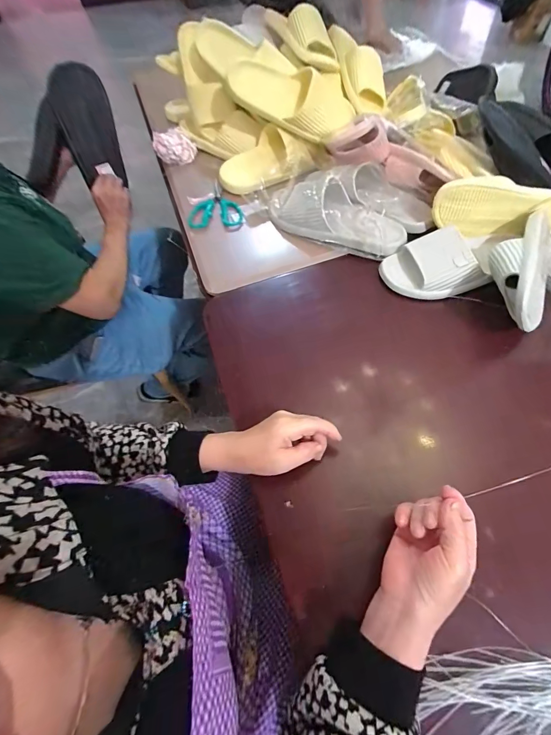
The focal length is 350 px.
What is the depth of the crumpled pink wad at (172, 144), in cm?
79.7
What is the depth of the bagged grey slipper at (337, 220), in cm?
64.5
